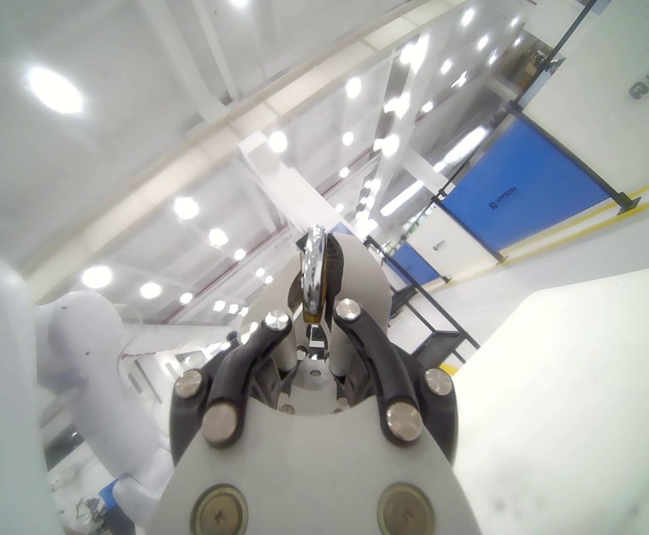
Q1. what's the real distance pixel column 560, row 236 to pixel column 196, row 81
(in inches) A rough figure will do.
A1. 162 inches

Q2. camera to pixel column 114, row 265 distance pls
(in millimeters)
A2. 3780 millimeters

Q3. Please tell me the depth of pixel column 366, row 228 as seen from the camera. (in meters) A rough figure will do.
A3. 6.78 meters

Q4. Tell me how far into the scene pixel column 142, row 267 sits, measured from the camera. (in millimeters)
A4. 4201 millimeters

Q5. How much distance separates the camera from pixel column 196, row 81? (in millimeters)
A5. 2737 millimeters

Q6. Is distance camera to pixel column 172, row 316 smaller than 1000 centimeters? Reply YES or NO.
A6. YES

